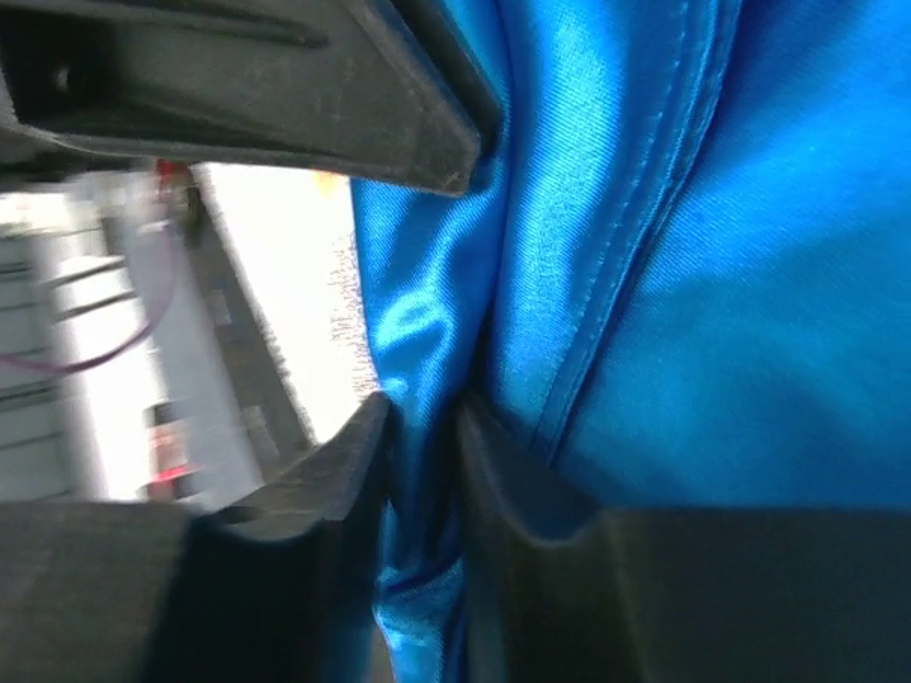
How far the fingers are from the blue cloth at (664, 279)? Use centimeters. Roughly is fine. Leave out the unit. 7
